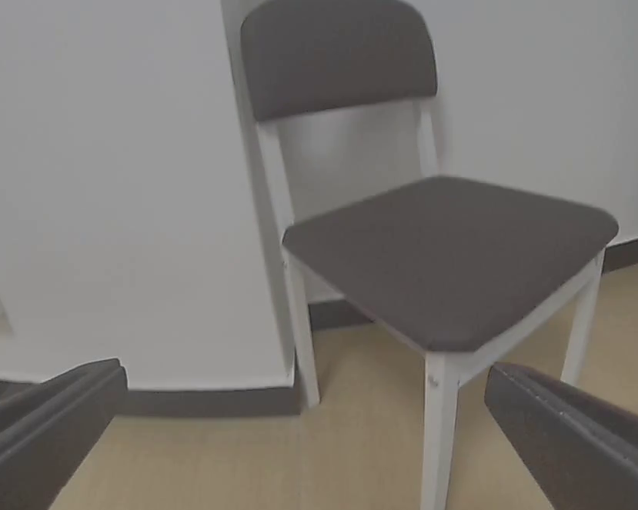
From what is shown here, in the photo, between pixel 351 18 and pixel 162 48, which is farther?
pixel 351 18

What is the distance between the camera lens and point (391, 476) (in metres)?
0.681

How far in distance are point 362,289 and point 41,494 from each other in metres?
0.404

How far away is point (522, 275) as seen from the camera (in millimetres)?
418

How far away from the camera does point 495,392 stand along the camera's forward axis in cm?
9.5

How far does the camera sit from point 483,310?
1.239 feet

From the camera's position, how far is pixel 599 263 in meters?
0.532

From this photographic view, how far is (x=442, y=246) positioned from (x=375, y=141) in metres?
0.437

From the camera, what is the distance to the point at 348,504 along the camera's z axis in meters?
0.645

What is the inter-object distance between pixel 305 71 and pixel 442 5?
431 mm

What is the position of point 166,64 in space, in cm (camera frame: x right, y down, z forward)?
(-22.9, -27.8, 51.9)

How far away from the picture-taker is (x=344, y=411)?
0.832m

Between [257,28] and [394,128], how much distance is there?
432mm

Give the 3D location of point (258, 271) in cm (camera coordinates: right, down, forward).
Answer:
(-10.2, 2.9, 68.0)

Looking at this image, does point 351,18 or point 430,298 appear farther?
point 351,18

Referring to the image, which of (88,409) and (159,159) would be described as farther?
(159,159)

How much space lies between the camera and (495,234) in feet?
1.672

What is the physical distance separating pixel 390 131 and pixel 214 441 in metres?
0.763

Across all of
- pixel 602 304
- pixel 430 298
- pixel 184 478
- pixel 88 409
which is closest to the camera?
pixel 88 409

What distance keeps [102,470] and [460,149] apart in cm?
104.5

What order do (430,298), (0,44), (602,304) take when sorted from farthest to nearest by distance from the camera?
1. (602,304)
2. (0,44)
3. (430,298)

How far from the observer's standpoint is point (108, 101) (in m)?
0.540

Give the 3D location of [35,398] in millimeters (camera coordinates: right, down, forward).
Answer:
(-58, 33, 72)
